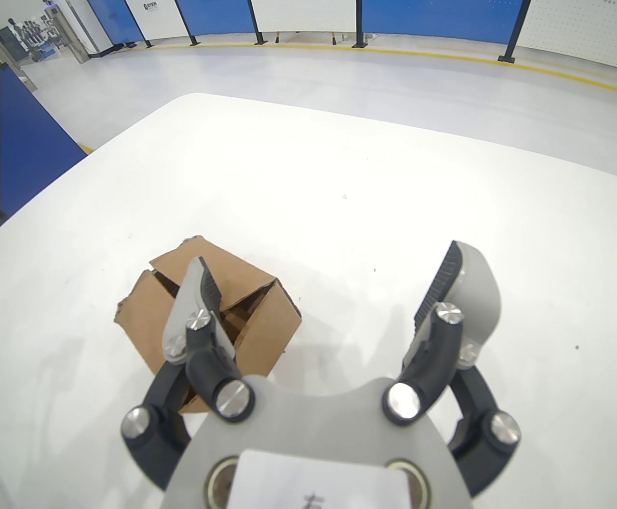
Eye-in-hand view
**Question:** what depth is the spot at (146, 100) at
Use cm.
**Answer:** 228.5 centimeters

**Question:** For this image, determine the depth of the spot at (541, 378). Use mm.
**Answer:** 158 millimeters

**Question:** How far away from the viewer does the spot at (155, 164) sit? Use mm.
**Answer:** 382 millimeters

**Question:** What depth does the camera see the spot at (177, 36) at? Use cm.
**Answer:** 324.8 centimeters

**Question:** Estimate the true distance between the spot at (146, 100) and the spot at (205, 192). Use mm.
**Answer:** 2902 millimeters

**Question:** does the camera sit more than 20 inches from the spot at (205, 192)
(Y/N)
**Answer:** N

